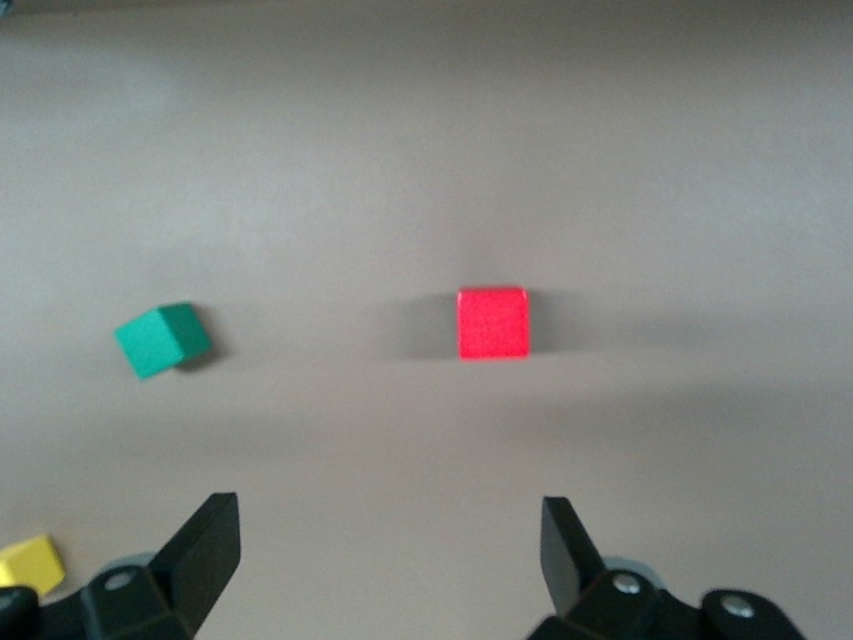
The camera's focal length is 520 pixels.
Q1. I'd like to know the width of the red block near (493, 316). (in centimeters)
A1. 5.3 cm

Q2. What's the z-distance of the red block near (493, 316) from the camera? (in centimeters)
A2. 39.8 cm

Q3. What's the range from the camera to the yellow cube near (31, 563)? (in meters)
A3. 0.507 m

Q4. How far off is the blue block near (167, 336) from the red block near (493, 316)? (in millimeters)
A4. 276 mm

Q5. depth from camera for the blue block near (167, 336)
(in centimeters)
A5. 43.7 cm

